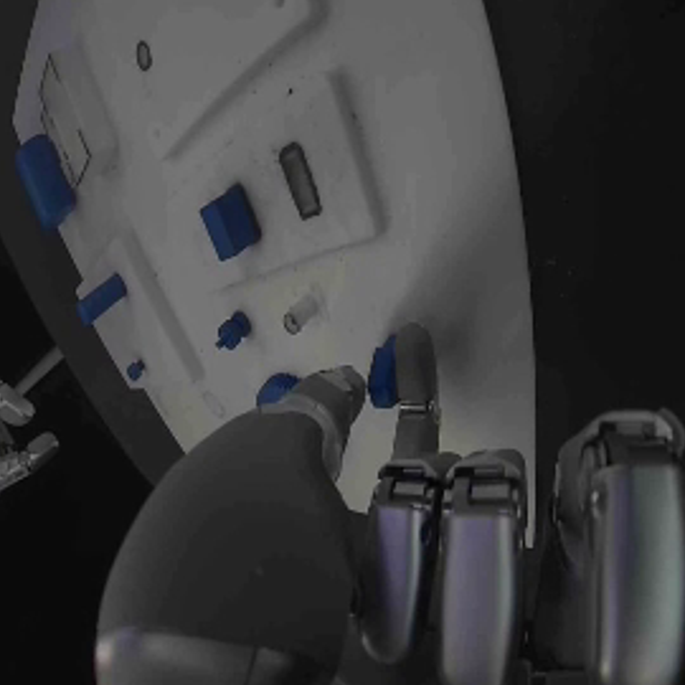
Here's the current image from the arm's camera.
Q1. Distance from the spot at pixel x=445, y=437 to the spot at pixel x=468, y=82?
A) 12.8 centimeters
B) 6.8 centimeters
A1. A

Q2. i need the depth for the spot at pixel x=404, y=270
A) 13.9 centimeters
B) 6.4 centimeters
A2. A

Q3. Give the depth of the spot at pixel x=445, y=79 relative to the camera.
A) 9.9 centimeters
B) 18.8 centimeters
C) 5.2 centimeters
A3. A

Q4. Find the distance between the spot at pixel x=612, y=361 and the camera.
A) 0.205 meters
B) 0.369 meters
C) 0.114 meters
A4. C

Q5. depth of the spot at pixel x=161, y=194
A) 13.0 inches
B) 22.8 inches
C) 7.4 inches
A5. C

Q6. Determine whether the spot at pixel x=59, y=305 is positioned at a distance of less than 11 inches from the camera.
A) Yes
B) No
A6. B

